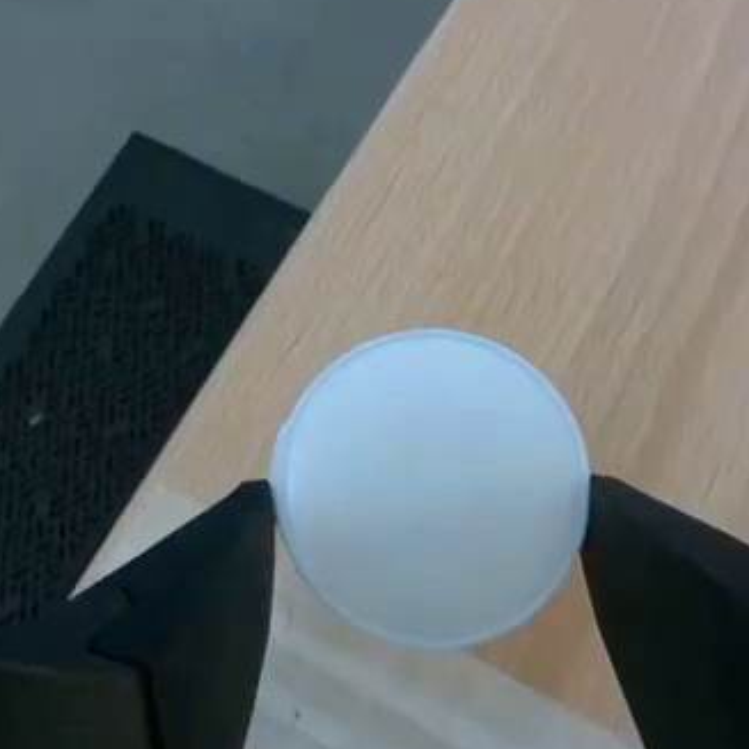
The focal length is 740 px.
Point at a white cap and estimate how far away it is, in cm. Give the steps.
Position in the image: (429, 477)
Edges: (321, 375), (546, 600)
Size in pixels = √((546 - 321)² + (600 - 375)²) = 318 px
Real size ≈ 4.5 cm
Distance = focal length · real size / size in pixels = 740 · 4.5 / 318 = 10.5 cm
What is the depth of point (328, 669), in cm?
16.2
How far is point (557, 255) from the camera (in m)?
0.19
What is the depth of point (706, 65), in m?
0.20
